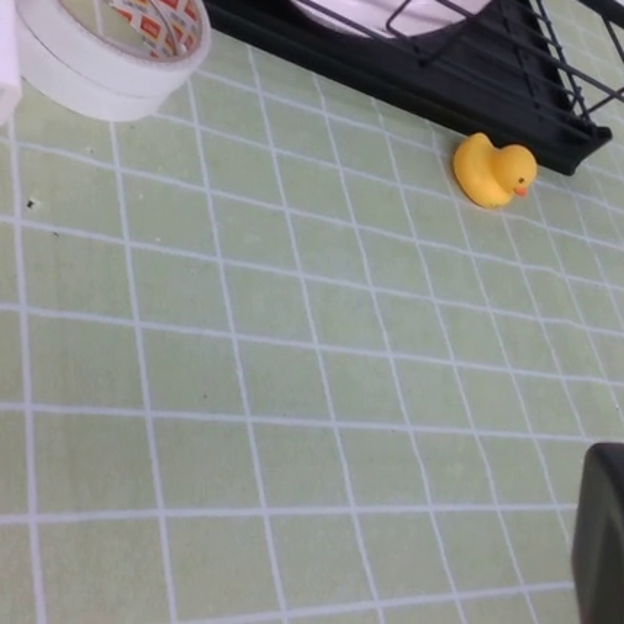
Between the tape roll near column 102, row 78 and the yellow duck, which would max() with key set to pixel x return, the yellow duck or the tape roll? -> the yellow duck
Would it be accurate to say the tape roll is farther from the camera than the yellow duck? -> no
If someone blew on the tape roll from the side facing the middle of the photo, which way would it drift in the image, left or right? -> left
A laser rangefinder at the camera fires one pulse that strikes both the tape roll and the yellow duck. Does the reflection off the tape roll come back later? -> no
